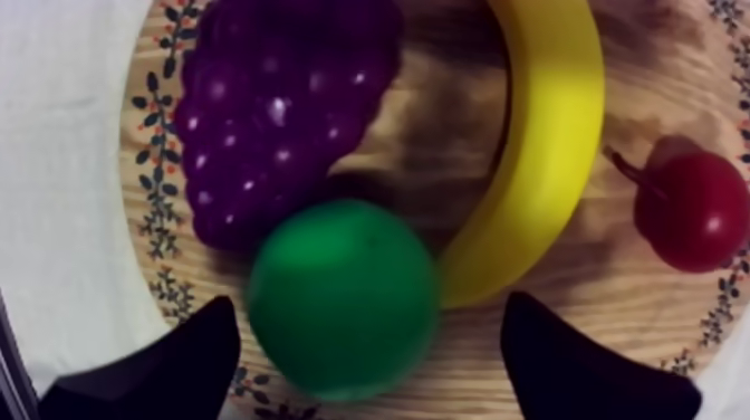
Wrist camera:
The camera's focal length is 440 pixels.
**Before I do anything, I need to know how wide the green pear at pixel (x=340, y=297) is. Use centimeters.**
5.6 cm

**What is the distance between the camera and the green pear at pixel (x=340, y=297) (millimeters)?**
112 mm

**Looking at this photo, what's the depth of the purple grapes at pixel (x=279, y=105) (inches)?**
4.5 in

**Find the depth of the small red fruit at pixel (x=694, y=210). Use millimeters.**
124 mm

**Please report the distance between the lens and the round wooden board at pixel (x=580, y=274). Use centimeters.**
16.7 cm

